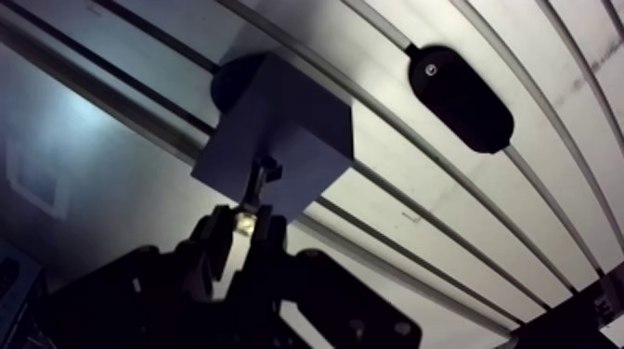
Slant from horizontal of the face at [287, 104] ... 89 degrees
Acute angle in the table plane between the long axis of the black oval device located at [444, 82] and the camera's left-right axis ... 37 degrees
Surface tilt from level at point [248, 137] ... 1 degree
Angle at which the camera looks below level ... 52 degrees
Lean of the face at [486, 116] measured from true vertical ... 80 degrees
